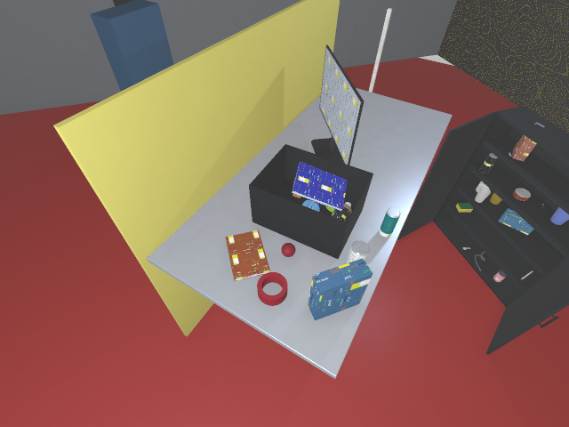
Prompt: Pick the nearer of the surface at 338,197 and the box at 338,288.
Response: The box at 338,288

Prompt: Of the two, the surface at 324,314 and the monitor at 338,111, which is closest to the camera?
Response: The surface at 324,314

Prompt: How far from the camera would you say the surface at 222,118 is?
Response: 1.35 metres

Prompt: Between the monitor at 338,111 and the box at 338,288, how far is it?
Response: 0.89 metres

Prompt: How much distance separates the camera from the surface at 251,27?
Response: 1.29 metres

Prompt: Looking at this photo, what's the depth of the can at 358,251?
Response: 1.10 metres

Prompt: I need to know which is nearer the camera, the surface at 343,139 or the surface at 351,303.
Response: The surface at 351,303

